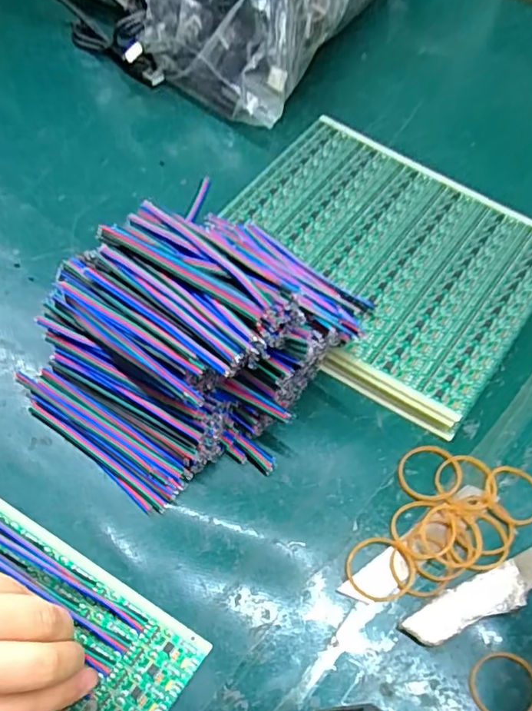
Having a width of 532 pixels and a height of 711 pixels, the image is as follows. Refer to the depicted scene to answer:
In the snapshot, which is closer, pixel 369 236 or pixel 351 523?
pixel 351 523

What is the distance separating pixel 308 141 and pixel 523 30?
0.254 meters

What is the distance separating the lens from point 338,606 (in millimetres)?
228

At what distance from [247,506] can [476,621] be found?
0.127 m

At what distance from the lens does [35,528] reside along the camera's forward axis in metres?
0.250

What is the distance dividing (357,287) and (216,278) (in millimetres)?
104

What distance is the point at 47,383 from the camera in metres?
0.294

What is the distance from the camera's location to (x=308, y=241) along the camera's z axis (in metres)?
0.368

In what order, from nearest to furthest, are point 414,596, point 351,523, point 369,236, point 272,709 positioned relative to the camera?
1. point 272,709
2. point 414,596
3. point 351,523
4. point 369,236

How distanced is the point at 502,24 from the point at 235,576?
0.534 metres

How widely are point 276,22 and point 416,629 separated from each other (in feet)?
1.270

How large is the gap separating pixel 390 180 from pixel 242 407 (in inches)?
8.19

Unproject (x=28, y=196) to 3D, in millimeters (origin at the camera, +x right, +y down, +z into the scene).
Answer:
(-155, -87, 394)

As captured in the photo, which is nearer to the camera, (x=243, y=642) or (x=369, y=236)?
(x=243, y=642)

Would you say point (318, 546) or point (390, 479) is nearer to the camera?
point (318, 546)

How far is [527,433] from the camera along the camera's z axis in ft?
0.969

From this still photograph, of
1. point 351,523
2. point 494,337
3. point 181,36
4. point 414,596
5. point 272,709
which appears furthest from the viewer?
point 181,36

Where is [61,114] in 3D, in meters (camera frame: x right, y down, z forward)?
(-0.146, -0.151, 0.449)

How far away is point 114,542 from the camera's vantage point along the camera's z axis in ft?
0.815

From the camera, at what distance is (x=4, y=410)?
0.295 metres

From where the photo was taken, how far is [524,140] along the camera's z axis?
452 millimetres

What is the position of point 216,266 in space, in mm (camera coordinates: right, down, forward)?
(-23, -33, 279)

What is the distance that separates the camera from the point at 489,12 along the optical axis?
22.48 inches
